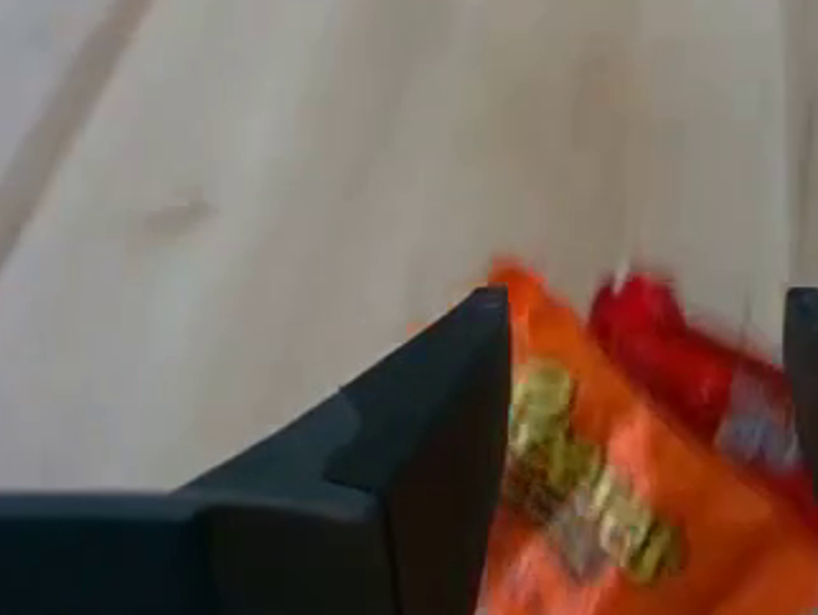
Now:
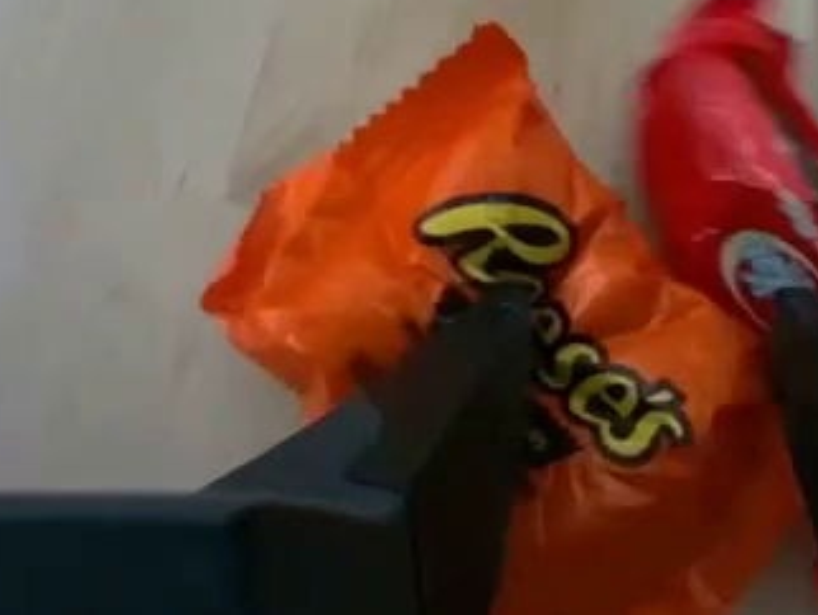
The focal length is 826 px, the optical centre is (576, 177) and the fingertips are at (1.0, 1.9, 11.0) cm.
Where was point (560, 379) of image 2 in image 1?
[593, 513]
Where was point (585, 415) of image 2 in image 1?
[608, 548]
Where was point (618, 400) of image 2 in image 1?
[631, 536]
